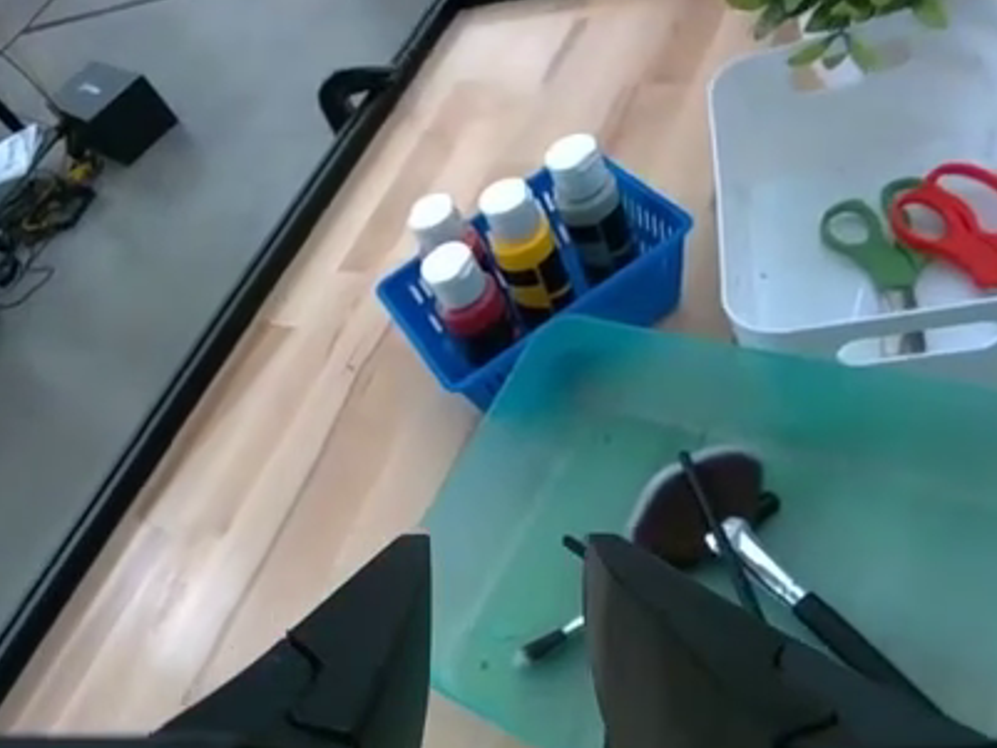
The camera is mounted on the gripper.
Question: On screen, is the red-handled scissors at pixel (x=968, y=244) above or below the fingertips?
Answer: Above.

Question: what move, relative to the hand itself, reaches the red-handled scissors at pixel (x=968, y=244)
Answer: Right: 23.7 centimetres, up: 0.8 centimetres, forward: 28.3 centimetres.

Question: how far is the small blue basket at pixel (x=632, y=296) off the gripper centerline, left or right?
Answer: Right: 8.9 centimetres.

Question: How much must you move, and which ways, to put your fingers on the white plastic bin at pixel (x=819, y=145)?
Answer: Right: 19.5 centimetres, up: 5.1 centimetres, forward: 36.3 centimetres.

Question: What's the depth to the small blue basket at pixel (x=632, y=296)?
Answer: About 41.5 centimetres.

